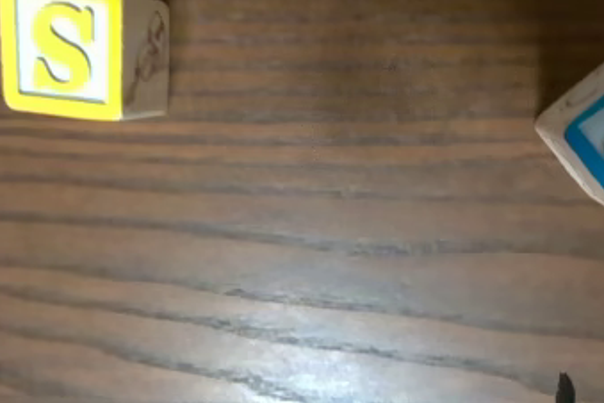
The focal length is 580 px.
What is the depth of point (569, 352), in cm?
17.3
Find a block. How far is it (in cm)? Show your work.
Location: (84, 31)
Edges: (2, 42), (167, 58)
Size in pixels = sqrt((167 - 2)^2 + (58 - 42)^2) = 166 px
Physical size ≈ 3.9 cm
Depth = focal length * physical size / size in pixels = 580 * 3.9 / 166 = 13.6 cm
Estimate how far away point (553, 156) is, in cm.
15.7
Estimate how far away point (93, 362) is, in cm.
19.2
